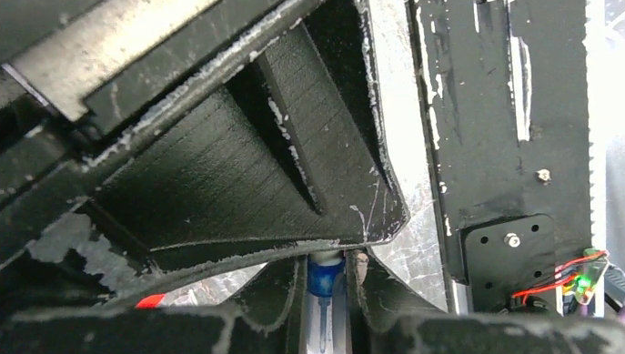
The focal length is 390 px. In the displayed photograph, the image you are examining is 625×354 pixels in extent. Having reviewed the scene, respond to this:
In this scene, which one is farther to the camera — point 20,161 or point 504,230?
point 504,230

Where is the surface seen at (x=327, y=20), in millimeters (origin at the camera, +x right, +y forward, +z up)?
(3, 74, 29)

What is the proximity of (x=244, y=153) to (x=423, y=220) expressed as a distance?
0.778 ft

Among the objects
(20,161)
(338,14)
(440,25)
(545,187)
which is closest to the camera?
(20,161)

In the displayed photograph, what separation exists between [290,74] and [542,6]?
9.90 inches

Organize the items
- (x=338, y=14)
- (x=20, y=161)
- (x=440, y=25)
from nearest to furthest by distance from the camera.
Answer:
1. (x=20, y=161)
2. (x=338, y=14)
3. (x=440, y=25)

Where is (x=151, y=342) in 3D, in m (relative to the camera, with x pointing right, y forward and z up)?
(-0.013, 0.033, -0.014)

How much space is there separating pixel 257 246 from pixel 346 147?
31 mm

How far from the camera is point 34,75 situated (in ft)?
0.146

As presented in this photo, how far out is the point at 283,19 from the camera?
61 millimetres

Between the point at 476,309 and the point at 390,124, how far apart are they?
164 millimetres

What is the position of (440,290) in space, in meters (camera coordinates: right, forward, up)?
(0.103, 0.308, -0.091)

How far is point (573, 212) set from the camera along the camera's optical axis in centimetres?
29.0

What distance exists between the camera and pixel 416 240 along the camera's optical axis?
0.296m

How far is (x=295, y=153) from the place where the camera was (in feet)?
0.261

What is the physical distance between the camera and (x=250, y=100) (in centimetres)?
7.2

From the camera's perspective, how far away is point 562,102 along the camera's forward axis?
26.8 centimetres

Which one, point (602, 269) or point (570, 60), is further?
point (602, 269)

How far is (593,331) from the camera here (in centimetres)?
3.3

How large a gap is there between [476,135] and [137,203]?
25.5 cm

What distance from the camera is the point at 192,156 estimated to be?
0.073 meters

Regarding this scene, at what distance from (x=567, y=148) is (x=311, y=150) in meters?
0.268

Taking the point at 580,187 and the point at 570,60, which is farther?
the point at 580,187
